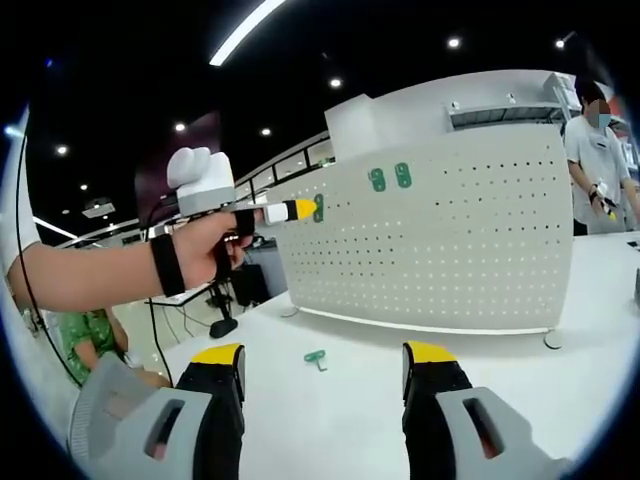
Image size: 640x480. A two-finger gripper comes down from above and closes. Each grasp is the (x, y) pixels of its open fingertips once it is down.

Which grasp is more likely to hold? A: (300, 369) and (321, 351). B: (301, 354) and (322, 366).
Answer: B

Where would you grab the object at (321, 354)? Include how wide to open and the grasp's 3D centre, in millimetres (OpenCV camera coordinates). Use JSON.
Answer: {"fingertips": [[295, 361], [336, 354]], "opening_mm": 83, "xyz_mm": [-16, 221, 379]}

